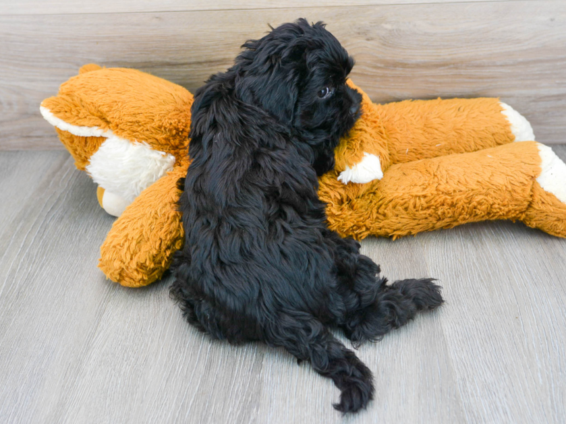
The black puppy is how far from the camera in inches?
around 19.6 inches
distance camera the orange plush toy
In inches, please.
around 22.4 inches
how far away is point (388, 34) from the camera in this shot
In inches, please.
around 25.8 inches
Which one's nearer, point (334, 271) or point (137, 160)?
point (334, 271)
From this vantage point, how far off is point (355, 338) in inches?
around 19.6 inches
